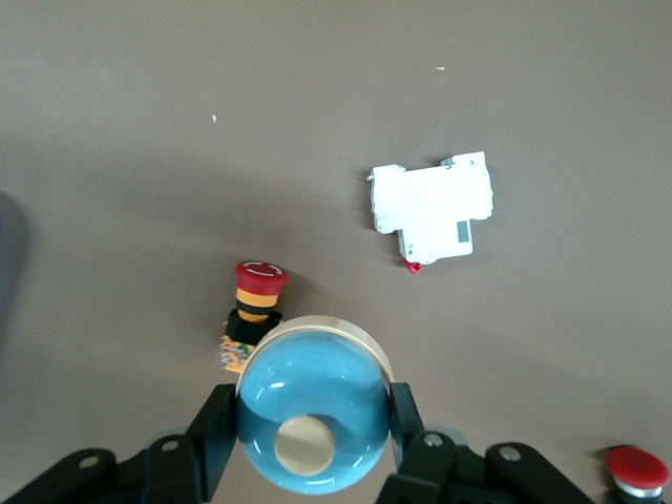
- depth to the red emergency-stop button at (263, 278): 28cm
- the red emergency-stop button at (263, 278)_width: 3cm
